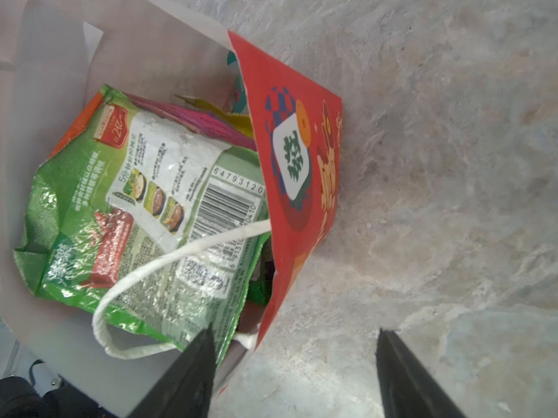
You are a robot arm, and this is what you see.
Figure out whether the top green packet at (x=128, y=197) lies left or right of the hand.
Left.
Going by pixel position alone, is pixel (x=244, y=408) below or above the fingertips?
Below.
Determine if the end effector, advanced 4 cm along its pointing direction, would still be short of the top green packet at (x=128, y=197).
Yes.
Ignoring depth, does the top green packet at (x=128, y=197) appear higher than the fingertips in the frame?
Yes.
